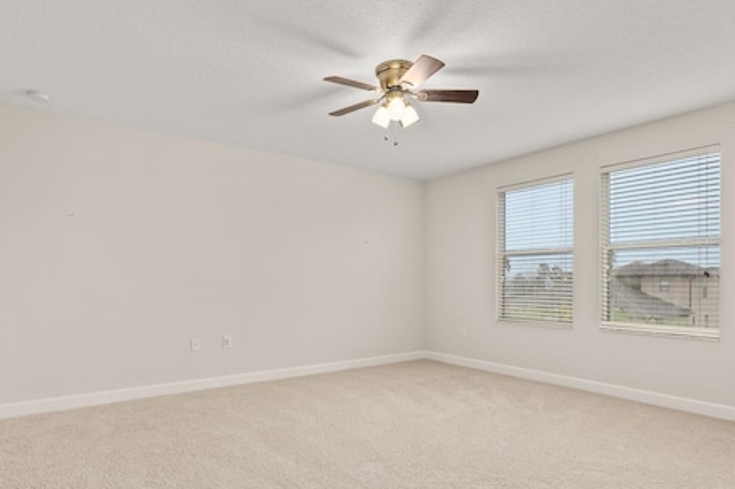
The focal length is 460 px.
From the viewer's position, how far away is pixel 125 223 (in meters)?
4.01

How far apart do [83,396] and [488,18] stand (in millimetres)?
4048

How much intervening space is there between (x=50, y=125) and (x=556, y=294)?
4932mm

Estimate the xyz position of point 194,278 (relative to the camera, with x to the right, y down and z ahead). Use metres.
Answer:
(-1.69, 0.34, 4.36)

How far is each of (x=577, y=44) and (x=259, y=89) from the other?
2.05m

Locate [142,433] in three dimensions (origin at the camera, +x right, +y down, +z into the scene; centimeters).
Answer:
(-157, 132, 303)

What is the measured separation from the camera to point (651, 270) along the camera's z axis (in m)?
4.13

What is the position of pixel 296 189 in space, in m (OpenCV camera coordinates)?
(-0.81, -0.59, 5.16)

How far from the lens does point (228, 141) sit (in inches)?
179

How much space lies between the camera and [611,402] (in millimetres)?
3979

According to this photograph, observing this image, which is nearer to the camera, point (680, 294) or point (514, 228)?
point (680, 294)

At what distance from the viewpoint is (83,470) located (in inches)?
94.7

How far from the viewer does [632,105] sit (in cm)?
374

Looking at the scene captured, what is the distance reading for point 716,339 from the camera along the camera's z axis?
3659 millimetres

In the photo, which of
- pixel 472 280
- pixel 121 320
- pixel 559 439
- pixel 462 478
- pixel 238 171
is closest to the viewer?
pixel 462 478

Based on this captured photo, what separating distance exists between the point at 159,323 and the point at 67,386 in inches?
34.6

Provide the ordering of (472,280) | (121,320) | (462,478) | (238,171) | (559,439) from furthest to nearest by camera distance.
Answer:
(472,280) → (238,171) → (121,320) → (559,439) → (462,478)

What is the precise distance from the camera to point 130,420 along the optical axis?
3.30 metres

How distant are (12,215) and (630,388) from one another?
5393 millimetres

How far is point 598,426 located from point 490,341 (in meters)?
2.07

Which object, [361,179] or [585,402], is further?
[361,179]

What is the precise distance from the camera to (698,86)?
340 cm

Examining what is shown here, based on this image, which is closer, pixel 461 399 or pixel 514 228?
pixel 461 399
